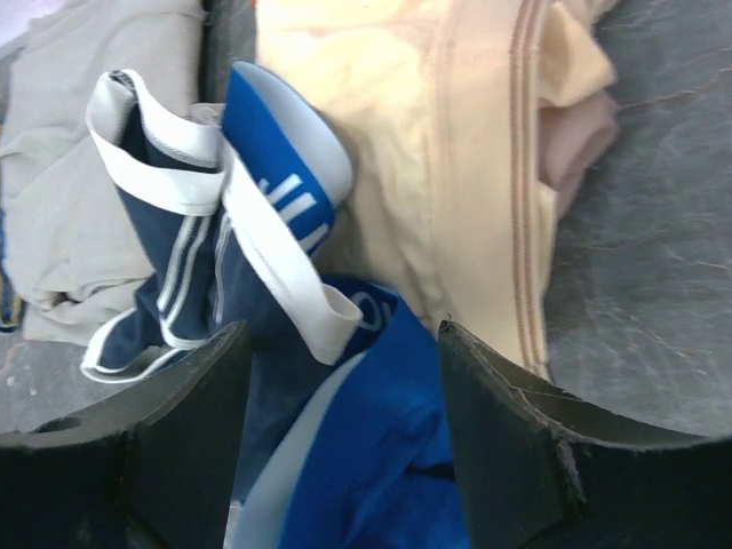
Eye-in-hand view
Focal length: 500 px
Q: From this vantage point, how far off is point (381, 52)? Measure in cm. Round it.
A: 17 cm
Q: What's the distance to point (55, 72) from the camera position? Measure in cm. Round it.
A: 37 cm
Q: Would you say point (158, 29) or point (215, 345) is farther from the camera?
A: point (158, 29)
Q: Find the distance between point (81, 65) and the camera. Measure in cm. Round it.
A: 34 cm
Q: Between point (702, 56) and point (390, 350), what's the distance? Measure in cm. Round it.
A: 15 cm
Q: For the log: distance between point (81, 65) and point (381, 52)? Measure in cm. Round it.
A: 27 cm
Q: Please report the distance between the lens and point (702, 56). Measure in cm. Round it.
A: 17 cm
